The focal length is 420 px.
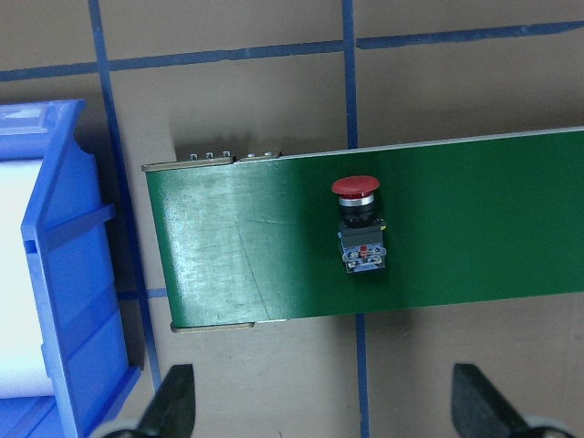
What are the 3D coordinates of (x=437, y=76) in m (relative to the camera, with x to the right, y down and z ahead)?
(0.139, -0.141, 0.412)

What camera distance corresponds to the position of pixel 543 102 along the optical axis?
417 millimetres

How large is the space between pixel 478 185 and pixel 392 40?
0.528ft

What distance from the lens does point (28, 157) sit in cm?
41.3

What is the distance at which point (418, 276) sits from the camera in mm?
388

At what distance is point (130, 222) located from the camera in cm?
44.9

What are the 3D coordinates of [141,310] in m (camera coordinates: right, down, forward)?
(-0.171, 0.101, 0.473)

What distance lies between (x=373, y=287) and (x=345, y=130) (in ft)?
0.52

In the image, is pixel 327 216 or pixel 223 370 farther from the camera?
pixel 223 370

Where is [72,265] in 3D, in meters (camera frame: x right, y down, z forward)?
(-0.195, 0.040, 0.371)

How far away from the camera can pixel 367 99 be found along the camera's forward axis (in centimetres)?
41.8

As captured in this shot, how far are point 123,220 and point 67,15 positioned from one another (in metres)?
0.20

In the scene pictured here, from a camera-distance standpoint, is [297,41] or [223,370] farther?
[223,370]

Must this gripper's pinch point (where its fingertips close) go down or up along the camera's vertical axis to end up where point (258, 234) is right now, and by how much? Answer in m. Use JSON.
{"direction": "up", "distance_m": 0.045}

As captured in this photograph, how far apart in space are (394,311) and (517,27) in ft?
1.02

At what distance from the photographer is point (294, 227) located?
0.38 meters

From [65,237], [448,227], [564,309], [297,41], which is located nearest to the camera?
[65,237]

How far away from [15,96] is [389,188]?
376 millimetres

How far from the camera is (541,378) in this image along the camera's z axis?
49.1 centimetres

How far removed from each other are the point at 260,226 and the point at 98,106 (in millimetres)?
208

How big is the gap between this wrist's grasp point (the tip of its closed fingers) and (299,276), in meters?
0.23

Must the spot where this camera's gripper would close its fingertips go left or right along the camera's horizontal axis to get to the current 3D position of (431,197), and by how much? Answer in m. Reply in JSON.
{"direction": "right", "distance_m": 0.107}

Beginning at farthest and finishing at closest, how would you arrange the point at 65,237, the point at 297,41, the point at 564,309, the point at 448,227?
1. the point at 564,309
2. the point at 297,41
3. the point at 448,227
4. the point at 65,237

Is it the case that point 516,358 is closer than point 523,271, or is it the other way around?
point 523,271

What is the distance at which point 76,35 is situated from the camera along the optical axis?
0.41 metres

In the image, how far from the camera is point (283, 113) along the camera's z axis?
0.42m

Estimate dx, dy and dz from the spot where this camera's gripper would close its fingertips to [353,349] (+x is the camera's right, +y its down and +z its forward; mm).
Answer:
(55, 90, 323)
